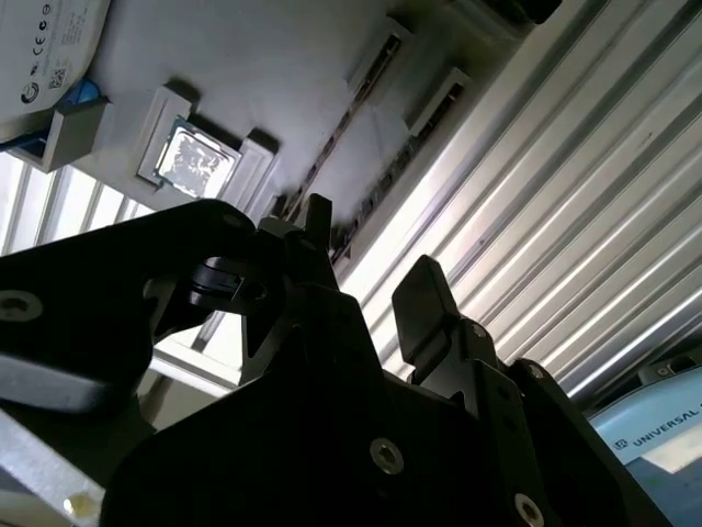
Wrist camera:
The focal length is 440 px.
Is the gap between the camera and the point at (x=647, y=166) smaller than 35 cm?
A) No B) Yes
B)
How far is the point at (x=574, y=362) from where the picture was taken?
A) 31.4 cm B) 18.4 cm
A)
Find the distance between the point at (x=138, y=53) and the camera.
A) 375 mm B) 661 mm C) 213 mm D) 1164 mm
C)
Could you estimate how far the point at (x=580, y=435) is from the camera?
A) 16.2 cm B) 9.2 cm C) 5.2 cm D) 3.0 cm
B)
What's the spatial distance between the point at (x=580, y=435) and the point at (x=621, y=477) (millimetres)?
10 mm.
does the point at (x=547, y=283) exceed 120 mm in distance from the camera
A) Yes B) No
A)
